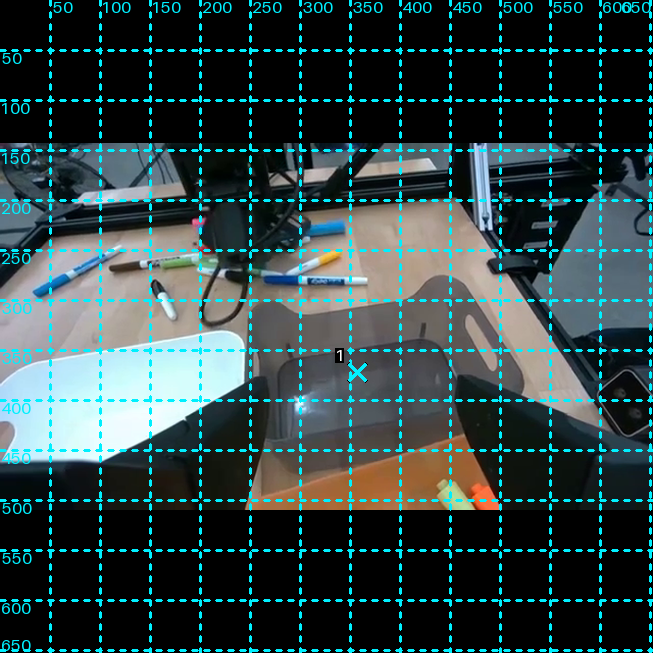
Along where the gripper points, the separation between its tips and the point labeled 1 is 20 centimetres.
